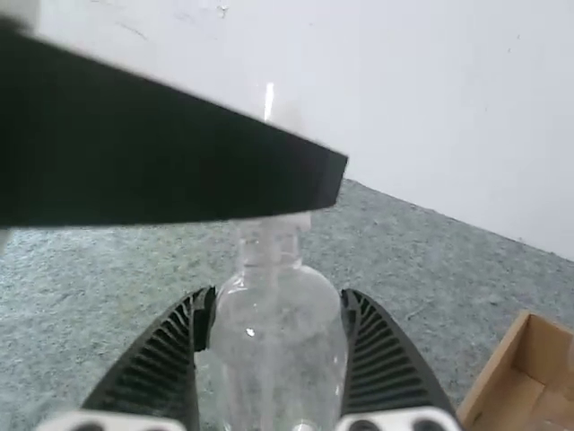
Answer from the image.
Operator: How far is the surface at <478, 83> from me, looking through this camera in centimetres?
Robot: 38.0 cm
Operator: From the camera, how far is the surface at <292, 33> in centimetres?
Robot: 47.7 cm
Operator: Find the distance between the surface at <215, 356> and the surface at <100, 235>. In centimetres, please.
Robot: 30.9 cm
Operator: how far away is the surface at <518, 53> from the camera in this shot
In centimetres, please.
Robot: 35.2 cm
